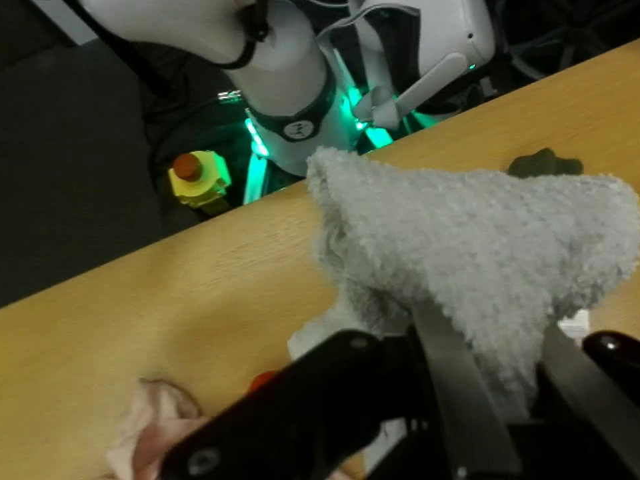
Query: Kindly provide the distance between the spot at pixel (245, 277) and the towel near (466, 233). Roughly is fine. Use a full sentence.
Result: The spot at pixel (245, 277) and the towel near (466, 233) sit about 47 cm from each other.
Query: farther from camera: the spot at pixel (386, 346) than the spot at pixel (13, 149)?
Result: No.
Query: Does the towel near (466, 233) lie beyond 6 cm of the camera?
Result: Yes.
Query: Tell me the distance between the camera and the spot at pixel (141, 281). Roughly is fine. Use a full sentence.
Result: The camera sees the spot at pixel (141, 281) at a depth of 61 cm.
Query: how far the spot at pixel (289, 62) from the spot at pixel (141, 281)
Roughly is fine. Use a full sentence.
Result: The vector from the spot at pixel (289, 62) to the spot at pixel (141, 281) has a length of 31 cm.
Query: Distance of the spot at pixel (386, 346) relative to the spot at pixel (13, 149)? Roughly is fine. Use a full sentence.
Result: The Euclidean distance from the spot at pixel (13, 149) to the spot at pixel (386, 346) measures 232 cm.
Query: dist the spot at pixel (334, 355) to the spot at pixel (85, 288)? Roughly is fine. Use a full sentence.
Result: A string stretched from the spot at pixel (334, 355) to the spot at pixel (85, 288) would measure 59 cm.
Query: The spot at pixel (289, 62) nearer to the lens than the spot at pixel (334, 355)?
Result: No.
